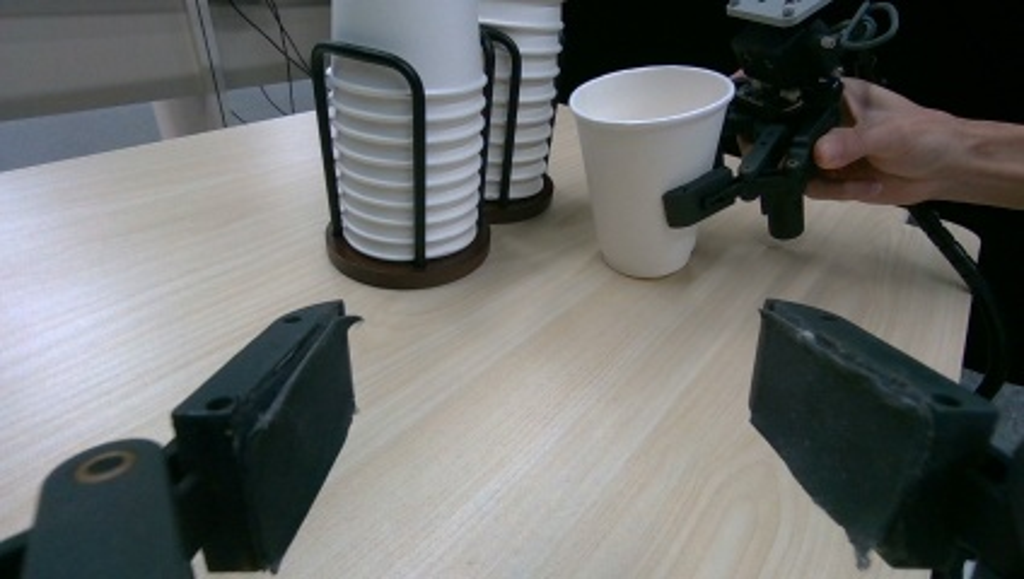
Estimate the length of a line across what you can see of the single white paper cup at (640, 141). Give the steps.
Real size: about 12.6 cm
Opposite edges: (609, 265), (660, 67)
Size in the image = sqrt((660 - 609)^2 + (265 - 67)^2) = 204 px
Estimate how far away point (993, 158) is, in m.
0.299
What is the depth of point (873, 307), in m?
0.333
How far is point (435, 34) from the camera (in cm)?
24.8
